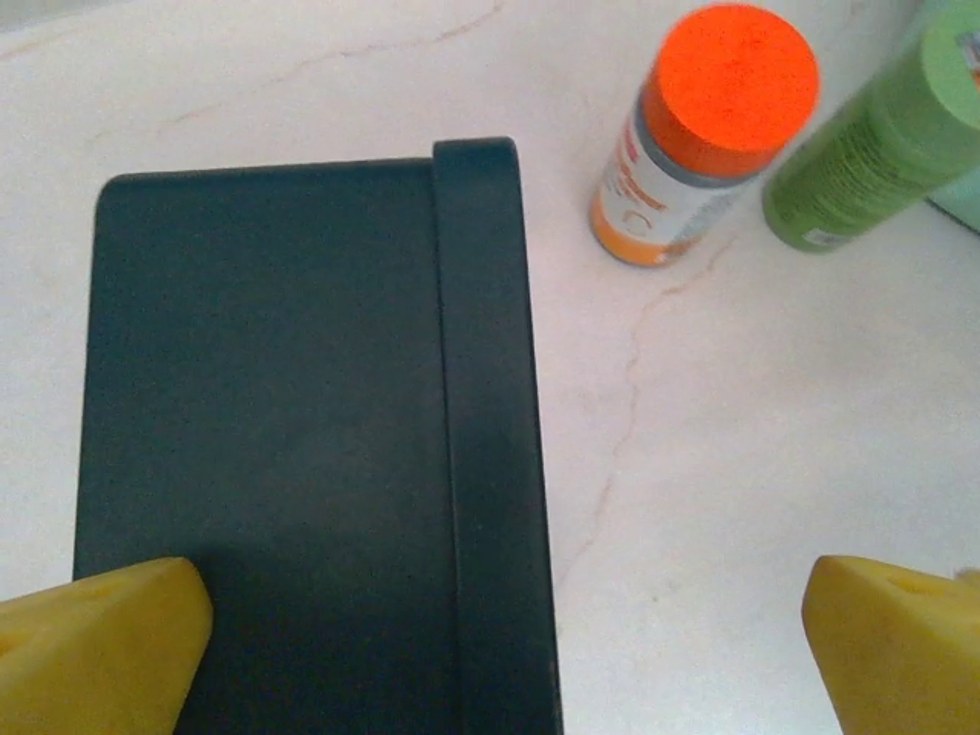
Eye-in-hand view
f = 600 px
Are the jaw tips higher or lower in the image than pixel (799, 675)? Higher
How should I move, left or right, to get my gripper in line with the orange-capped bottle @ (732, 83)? Right
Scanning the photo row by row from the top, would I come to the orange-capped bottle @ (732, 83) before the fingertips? Yes
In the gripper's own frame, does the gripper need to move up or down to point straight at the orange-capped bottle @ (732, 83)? Up
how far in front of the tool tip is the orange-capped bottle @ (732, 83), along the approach 13.4cm
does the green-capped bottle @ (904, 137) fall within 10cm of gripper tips No
